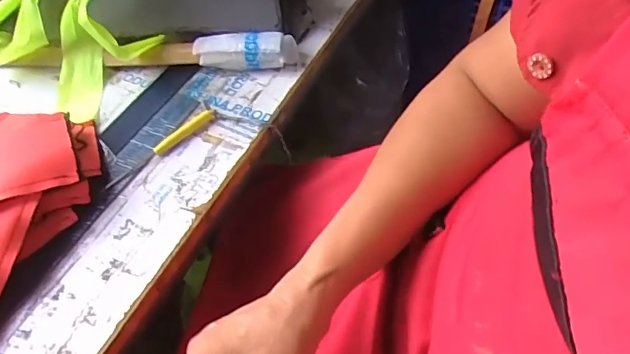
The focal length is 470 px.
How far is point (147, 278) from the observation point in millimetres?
404

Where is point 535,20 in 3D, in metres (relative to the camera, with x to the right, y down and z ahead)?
(0.106, -0.075, 0.225)

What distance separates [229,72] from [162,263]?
25.0cm

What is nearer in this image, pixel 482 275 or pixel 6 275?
pixel 482 275

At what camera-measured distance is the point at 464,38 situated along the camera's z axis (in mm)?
899

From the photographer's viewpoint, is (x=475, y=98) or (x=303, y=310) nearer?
(x=303, y=310)

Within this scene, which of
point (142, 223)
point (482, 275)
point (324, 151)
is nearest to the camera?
point (482, 275)

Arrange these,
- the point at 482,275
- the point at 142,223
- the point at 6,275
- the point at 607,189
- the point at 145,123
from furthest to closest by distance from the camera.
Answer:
the point at 145,123 → the point at 142,223 → the point at 6,275 → the point at 482,275 → the point at 607,189

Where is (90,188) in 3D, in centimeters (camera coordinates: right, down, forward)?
(-21.9, 1.2, 45.7)

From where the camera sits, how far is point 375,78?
867mm

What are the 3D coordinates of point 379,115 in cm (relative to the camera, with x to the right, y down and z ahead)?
(12.7, -12.0, 92.3)

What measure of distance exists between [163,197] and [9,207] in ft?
0.417

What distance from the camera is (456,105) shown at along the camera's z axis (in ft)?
1.152

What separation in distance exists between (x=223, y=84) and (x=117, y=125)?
0.419 feet

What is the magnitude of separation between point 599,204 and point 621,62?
5.7cm

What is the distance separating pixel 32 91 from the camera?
56.9 centimetres

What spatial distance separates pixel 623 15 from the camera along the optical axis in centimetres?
18.4

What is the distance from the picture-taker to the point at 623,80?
7.28 inches

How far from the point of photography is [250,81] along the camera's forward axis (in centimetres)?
55.3

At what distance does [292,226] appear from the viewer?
1.745 feet

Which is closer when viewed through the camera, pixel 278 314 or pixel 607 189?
pixel 607 189

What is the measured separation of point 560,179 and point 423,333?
0.145 m

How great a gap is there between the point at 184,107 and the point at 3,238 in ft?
0.730
